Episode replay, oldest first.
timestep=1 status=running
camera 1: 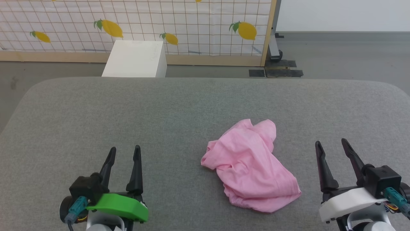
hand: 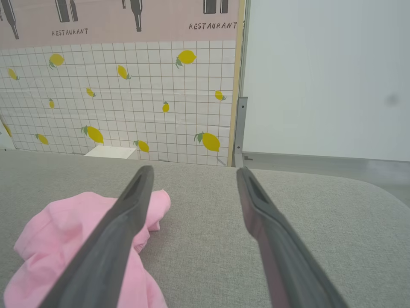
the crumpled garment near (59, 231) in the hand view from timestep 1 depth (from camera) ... 0.216 m
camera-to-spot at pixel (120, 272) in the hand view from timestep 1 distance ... 0.067 m
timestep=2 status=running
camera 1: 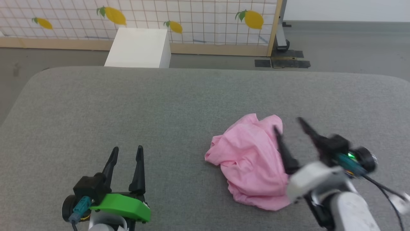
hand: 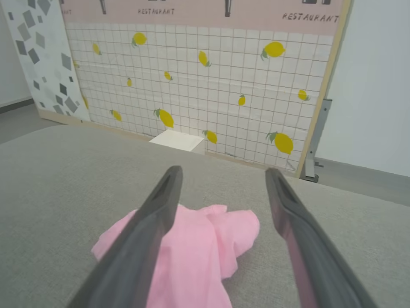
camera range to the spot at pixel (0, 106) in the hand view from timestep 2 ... 1.672 m
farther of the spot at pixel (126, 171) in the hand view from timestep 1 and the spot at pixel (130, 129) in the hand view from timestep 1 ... the spot at pixel (130, 129) in the hand view from timestep 1
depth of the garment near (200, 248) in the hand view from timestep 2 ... 0.205 m
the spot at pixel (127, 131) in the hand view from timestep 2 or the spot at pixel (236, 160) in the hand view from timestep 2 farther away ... the spot at pixel (127, 131) in the hand view from timestep 2
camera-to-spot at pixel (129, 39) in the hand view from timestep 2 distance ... 0.960 m
